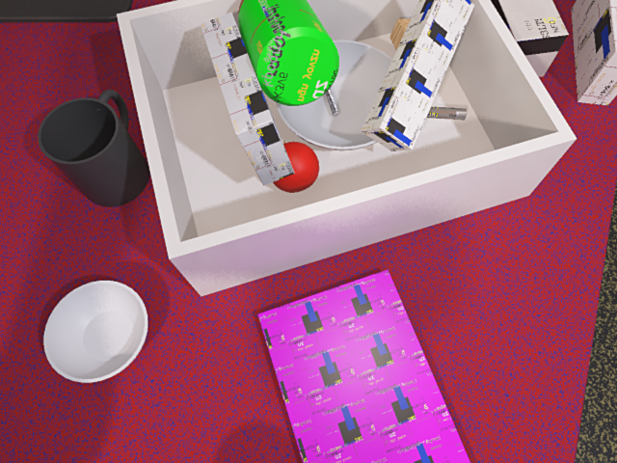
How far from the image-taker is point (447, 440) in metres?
0.46

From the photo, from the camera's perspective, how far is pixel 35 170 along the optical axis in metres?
0.61

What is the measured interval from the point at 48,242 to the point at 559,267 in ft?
1.91

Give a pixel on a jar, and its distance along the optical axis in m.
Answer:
(288, 49), 0.454 m

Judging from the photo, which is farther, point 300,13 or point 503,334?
point 503,334

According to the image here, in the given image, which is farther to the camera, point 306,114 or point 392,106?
point 306,114

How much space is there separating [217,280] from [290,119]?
219mm

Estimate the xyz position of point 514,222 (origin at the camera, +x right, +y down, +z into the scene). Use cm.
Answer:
(24.1, -1.1, 56.2)

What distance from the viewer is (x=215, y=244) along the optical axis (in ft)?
1.42

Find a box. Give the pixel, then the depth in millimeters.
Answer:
(246, 100), 461 millimeters

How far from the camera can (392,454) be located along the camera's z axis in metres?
0.46

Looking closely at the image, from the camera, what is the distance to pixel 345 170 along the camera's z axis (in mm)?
592

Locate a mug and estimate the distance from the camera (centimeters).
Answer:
(89, 136), 57.8 centimeters

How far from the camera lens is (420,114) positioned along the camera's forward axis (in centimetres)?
52.7

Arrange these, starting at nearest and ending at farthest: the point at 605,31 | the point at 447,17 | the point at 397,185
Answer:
the point at 397,185, the point at 447,17, the point at 605,31

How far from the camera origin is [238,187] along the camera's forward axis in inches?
23.11

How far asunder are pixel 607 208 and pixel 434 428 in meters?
0.33

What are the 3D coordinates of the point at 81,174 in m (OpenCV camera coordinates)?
(-0.235, -0.059, 0.513)

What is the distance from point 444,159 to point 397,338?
232 mm

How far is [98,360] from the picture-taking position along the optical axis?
0.51 meters
